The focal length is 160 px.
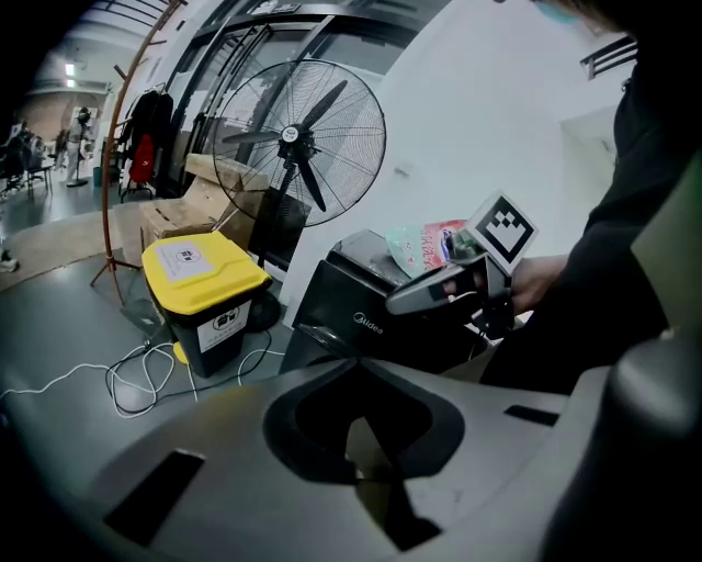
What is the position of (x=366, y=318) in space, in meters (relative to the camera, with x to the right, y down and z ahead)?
(0.019, 0.062, 0.256)

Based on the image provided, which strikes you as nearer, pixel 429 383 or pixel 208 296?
pixel 429 383

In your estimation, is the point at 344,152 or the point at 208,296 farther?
the point at 344,152

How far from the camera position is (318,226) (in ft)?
3.242

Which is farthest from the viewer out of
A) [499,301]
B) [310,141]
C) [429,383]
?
[310,141]

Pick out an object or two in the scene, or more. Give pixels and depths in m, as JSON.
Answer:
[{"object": "large fan", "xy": [302, 137], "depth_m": 0.557}]

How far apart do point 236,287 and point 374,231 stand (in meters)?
0.764

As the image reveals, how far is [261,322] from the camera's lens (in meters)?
0.977

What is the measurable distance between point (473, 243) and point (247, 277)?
0.642 m

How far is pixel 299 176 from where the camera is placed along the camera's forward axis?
2.427ft

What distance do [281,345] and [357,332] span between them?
0.897 metres

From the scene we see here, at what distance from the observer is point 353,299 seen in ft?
0.840

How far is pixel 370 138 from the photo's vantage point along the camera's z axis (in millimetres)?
601

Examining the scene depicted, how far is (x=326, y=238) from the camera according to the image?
1007 millimetres

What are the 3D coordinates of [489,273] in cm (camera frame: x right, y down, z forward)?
(13.3, -0.5, 13.7)

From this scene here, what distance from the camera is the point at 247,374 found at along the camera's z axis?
699mm

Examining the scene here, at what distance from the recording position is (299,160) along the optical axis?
2.048ft

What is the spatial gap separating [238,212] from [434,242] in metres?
1.169
